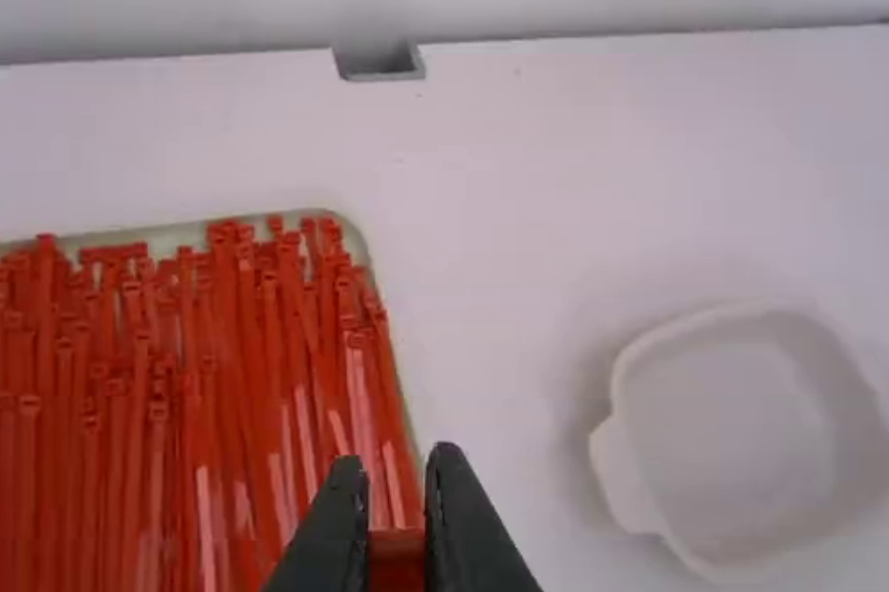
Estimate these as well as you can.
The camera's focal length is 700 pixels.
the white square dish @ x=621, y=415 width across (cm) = 14.6
